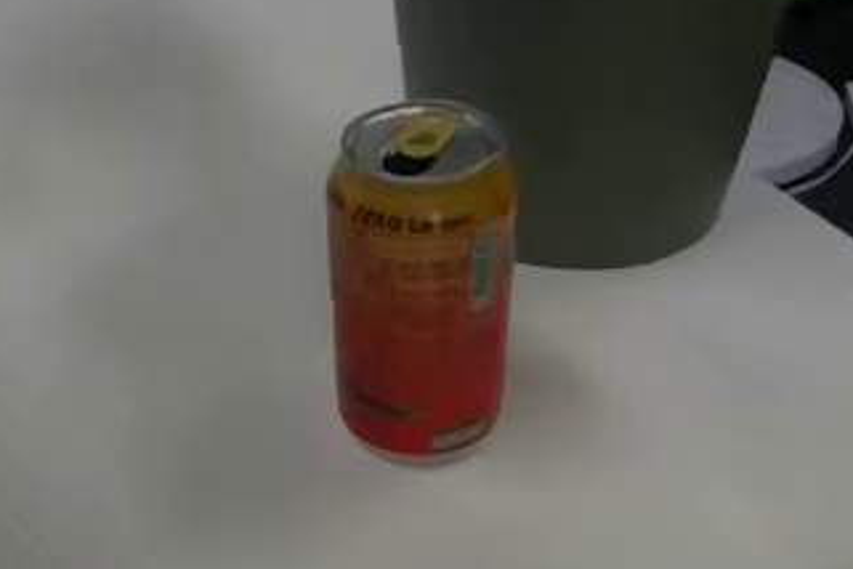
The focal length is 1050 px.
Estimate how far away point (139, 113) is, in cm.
66.7
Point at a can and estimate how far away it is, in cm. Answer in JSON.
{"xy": [418, 222], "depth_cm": 33.0}
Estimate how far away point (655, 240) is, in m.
0.488
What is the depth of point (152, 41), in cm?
75.3
